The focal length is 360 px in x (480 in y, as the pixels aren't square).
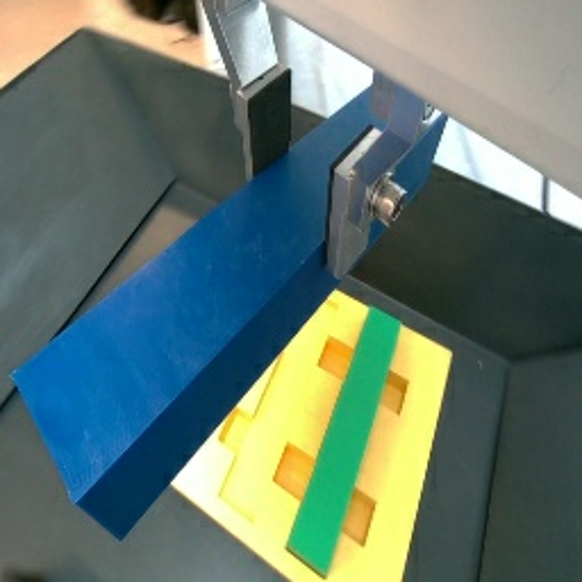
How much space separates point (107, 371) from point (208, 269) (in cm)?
4.2

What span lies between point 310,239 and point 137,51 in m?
0.473

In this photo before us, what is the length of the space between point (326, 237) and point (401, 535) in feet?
0.885

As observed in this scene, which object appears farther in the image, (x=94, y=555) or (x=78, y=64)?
(x=78, y=64)

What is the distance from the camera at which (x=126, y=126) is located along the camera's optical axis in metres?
0.538

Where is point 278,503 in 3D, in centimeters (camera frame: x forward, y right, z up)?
(33.1, -0.6, -15.0)

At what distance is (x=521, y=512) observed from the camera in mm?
345

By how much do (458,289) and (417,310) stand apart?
0.060 meters

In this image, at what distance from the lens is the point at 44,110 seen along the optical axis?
47.4 cm

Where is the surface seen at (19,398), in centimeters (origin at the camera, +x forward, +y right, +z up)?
(43.3, -32.7, -10.0)

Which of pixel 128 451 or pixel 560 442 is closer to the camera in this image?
pixel 128 451

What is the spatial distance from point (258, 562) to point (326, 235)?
31.5 cm

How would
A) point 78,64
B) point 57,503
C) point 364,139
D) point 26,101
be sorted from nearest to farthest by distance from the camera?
point 364,139 < point 57,503 < point 26,101 < point 78,64

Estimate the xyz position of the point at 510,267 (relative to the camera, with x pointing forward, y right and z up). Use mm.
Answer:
(387, 249, 19)

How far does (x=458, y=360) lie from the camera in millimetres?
448

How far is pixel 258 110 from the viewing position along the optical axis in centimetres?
14.4

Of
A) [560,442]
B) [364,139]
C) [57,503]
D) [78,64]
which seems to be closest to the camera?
[364,139]

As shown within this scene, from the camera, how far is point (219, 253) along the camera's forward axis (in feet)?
0.442

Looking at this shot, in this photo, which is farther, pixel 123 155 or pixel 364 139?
pixel 123 155

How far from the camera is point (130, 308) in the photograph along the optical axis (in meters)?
0.120

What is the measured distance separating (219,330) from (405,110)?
0.265ft

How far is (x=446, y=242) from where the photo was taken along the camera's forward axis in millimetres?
410

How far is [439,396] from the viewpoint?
14.66 inches
